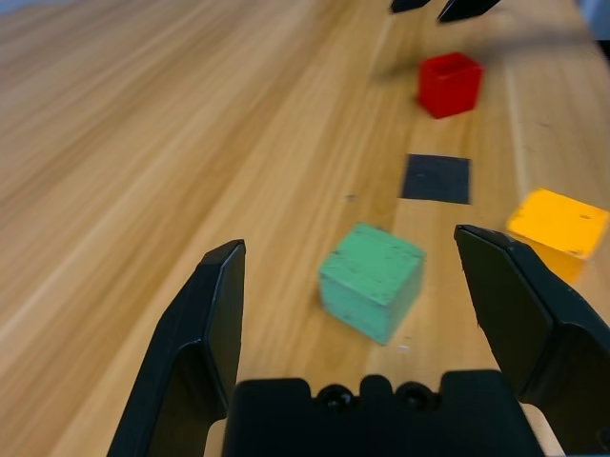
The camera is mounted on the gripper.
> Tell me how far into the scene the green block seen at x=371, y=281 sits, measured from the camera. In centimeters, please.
About 18.0 centimeters from the camera.
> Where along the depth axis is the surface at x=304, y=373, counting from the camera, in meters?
Somewhere near 0.191 meters.
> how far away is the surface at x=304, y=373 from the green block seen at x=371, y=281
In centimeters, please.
Somewhere around 5.9 centimeters.
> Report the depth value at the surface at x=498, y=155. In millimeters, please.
Looks like 293 millimeters.
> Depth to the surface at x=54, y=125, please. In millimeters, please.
Close to 424 millimeters.
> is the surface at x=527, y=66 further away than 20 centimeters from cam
yes
